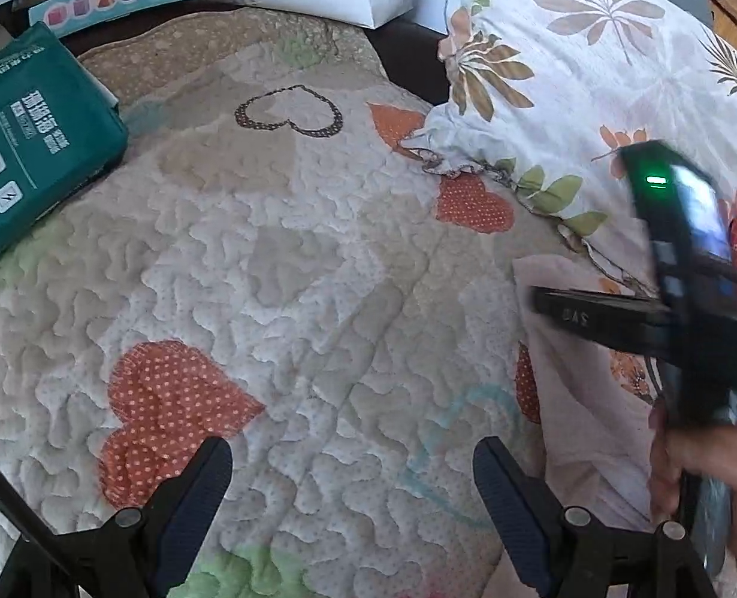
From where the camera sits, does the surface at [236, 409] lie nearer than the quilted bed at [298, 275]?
Yes.

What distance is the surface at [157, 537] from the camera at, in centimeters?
5.7 centimeters.

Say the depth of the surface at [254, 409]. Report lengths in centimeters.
17.4 centimeters.

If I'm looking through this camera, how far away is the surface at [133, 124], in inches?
10.4 inches.

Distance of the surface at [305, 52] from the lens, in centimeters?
43.0 centimeters.

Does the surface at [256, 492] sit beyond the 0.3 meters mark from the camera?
No.

